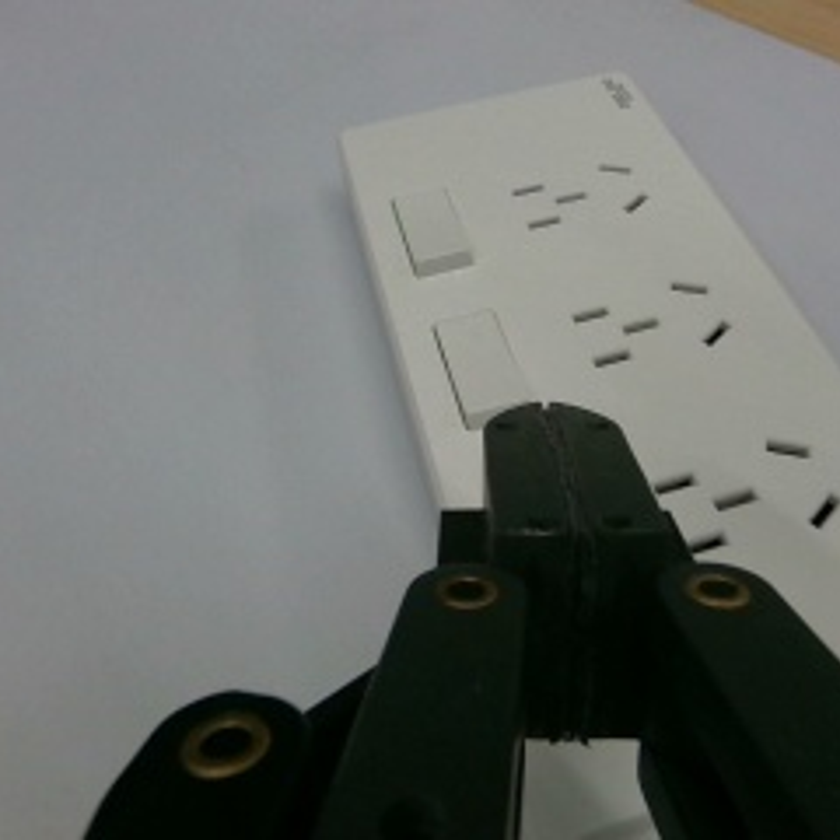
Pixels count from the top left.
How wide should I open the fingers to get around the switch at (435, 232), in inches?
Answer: 0.6 in
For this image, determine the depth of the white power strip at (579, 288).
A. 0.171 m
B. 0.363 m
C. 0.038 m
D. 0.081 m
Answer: A
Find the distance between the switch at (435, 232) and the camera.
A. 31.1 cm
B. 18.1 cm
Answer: B
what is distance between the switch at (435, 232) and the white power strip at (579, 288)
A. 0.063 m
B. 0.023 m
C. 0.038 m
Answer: C
